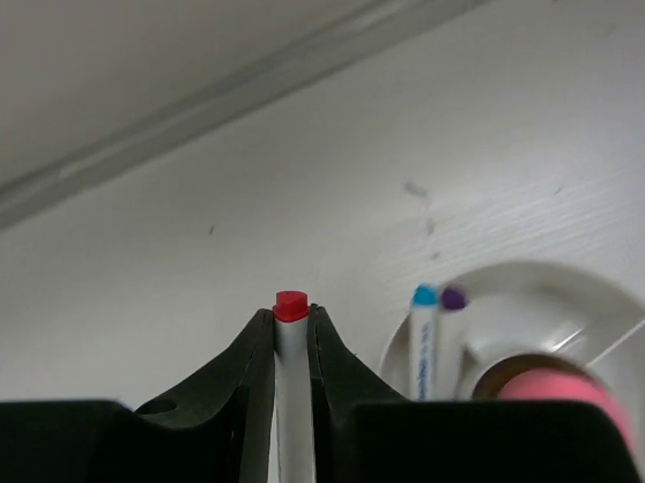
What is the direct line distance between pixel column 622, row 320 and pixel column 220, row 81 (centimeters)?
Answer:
~35.9 cm
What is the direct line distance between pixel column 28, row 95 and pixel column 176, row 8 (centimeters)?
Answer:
~13.0 cm
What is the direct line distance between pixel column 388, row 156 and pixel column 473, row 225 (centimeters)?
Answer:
~8.2 cm
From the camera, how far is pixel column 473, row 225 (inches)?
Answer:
Estimated at 12.9 in.
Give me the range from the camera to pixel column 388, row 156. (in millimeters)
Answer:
Pixel column 388, row 156 sits about 353 mm away.
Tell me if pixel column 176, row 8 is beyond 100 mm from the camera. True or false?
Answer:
True
